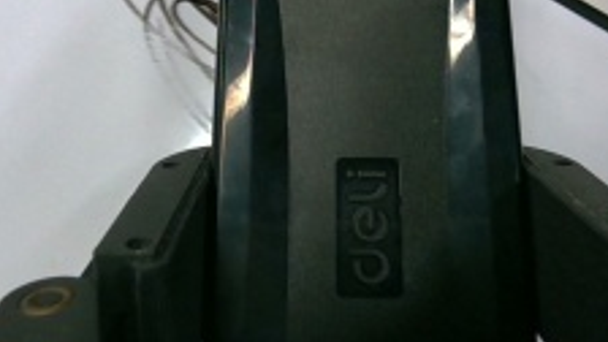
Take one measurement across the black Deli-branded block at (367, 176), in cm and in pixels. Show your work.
True size ≈ 4.2 cm
Endpoints: (218, 176), (519, 176)
Size in the image = 519 − 218 = 301 px
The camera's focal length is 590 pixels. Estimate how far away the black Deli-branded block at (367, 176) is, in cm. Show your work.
Depth = focal length × true size / size in the image = 590 × 4.2 / 301 = 8.2 cm
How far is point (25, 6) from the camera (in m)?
0.131
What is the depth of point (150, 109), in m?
0.125
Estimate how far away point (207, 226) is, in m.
0.081
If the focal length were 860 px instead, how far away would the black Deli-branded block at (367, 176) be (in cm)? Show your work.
Depth = focal length × true size / size in the image = 860 × 4.2 / 301 = 12.0 cm
